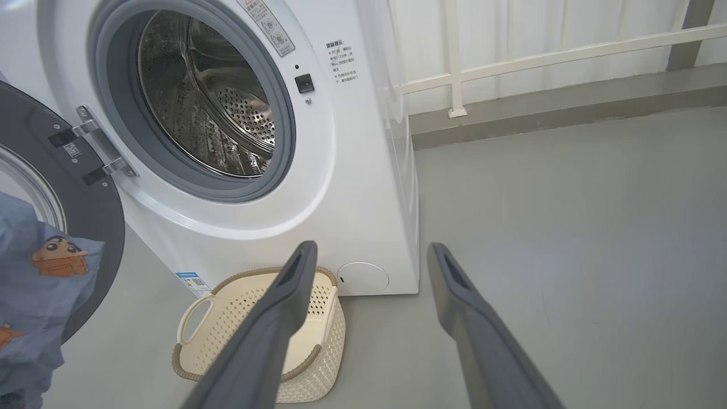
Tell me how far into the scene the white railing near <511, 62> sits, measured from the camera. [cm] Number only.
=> 97.8
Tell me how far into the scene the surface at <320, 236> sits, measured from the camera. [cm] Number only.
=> 50.5
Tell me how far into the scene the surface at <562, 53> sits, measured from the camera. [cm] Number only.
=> 94.2
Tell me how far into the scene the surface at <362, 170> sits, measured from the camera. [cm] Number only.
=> 41.2
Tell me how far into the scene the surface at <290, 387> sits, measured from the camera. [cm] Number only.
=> 38.7
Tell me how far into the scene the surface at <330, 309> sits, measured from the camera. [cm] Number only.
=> 44.1
